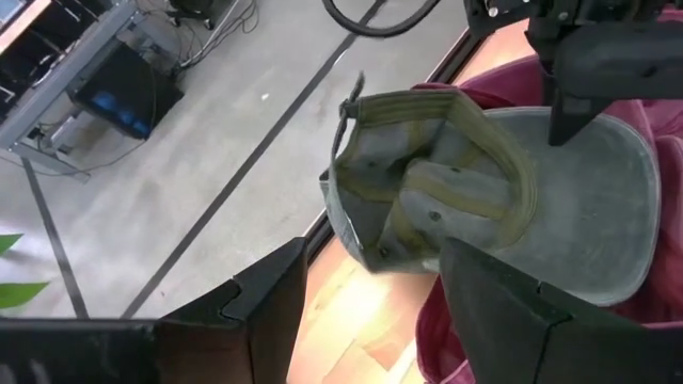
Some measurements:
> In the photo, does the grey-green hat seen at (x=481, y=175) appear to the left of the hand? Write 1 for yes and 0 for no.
0
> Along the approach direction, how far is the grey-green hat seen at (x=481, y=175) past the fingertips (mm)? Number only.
220
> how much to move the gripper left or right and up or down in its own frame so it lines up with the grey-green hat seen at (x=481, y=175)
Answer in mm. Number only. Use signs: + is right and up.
[120, -39]
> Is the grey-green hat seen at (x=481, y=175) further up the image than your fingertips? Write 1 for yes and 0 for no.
1
